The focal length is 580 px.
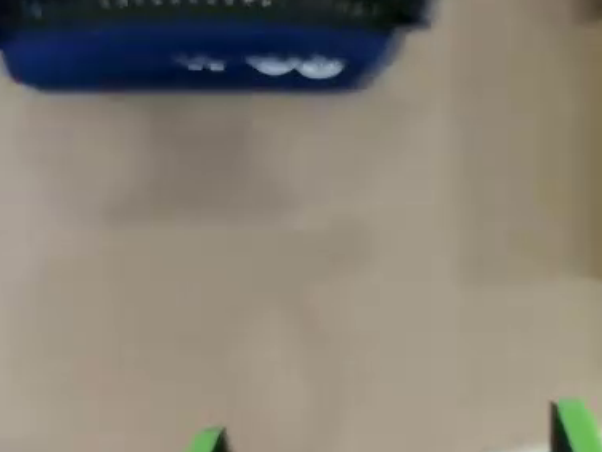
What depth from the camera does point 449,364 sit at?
37.9 centimetres

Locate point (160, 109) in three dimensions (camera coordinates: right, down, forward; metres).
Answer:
(-0.084, -0.069, 0.331)

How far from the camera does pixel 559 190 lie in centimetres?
37.5

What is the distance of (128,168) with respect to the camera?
33.3 centimetres

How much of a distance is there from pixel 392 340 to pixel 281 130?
153 mm

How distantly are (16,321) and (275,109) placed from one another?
0.685 feet

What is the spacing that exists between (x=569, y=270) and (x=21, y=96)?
1.260 feet

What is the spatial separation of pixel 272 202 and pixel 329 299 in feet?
0.23

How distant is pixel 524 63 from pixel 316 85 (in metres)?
0.15

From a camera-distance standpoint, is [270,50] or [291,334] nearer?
[270,50]

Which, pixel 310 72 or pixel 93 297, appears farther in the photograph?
pixel 93 297

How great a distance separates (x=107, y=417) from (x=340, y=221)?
19.8 cm

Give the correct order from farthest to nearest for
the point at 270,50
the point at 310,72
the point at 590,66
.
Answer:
the point at 590,66
the point at 310,72
the point at 270,50

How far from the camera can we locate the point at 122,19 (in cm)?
22.9

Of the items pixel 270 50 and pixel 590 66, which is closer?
pixel 270 50

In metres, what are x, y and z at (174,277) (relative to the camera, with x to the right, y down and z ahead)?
(-0.077, 0.030, 0.346)

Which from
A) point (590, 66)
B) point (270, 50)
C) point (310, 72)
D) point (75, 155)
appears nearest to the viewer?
point (270, 50)

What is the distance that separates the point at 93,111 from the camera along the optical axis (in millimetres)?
325

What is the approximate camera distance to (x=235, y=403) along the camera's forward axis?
0.36m

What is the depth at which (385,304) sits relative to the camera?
0.37 metres

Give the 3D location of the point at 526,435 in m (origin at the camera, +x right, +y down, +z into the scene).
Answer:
(0.169, 0.159, 0.397)

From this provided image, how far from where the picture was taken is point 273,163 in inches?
13.61

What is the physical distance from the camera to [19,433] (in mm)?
345
